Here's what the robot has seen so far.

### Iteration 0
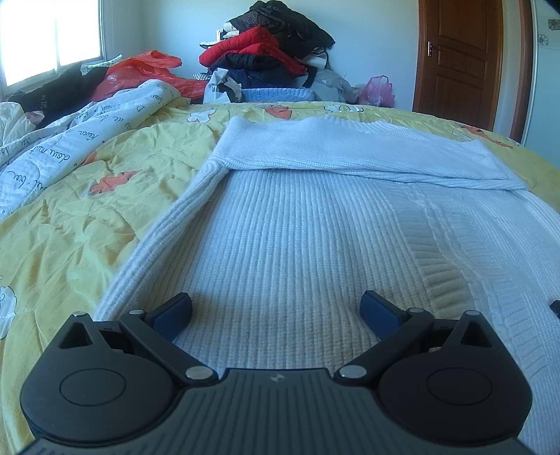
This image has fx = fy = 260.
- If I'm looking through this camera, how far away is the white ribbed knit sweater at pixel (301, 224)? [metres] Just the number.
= 0.199
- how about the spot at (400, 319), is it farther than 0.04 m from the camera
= yes
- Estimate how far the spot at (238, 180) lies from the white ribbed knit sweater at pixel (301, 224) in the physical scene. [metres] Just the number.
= 0.090

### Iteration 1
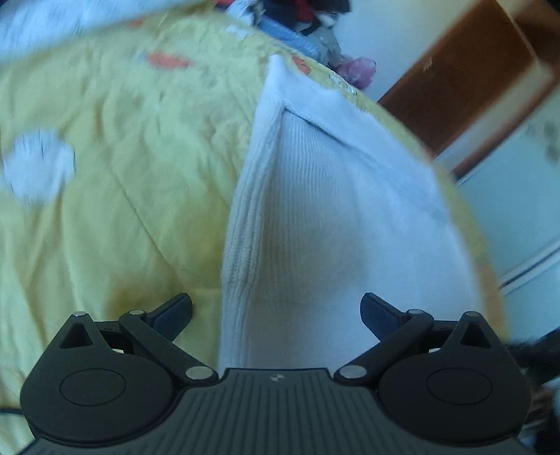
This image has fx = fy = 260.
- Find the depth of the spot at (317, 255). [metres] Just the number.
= 0.213
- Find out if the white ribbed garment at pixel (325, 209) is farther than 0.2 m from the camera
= yes
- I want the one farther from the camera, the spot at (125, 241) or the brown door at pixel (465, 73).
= brown door at pixel (465, 73)
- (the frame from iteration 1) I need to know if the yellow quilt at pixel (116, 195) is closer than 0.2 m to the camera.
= yes
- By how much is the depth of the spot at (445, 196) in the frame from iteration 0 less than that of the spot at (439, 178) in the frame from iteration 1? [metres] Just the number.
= 0.474

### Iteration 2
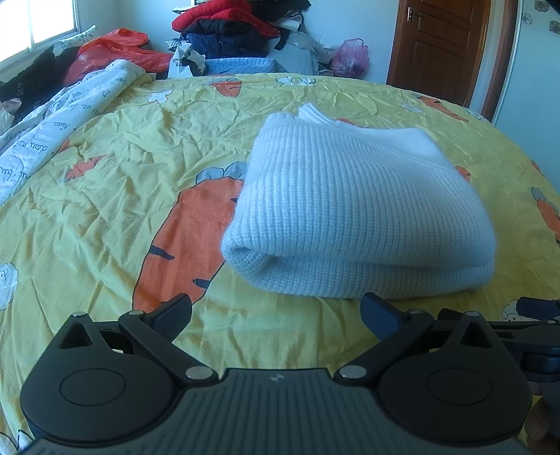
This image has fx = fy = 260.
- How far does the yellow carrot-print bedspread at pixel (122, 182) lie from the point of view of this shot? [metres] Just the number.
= 0.265
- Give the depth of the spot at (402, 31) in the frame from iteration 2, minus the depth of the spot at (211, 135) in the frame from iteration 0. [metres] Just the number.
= 1.112
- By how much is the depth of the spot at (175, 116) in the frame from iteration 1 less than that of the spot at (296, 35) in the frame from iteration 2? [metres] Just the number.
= 1.209
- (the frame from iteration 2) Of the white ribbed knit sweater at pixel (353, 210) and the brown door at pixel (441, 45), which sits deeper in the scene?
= brown door
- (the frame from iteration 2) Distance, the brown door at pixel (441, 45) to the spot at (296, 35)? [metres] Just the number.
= 1.298
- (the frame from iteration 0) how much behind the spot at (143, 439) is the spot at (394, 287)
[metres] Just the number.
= 0.112
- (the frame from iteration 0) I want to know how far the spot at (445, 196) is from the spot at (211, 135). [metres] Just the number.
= 0.322
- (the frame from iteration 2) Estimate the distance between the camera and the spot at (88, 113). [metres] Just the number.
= 0.379
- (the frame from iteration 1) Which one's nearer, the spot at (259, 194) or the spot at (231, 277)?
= spot at (231, 277)
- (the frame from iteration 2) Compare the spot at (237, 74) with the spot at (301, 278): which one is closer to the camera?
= spot at (301, 278)
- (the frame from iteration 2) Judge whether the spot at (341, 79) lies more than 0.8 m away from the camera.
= no
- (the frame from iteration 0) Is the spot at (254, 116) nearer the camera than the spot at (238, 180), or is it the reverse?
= spot at (238, 180)
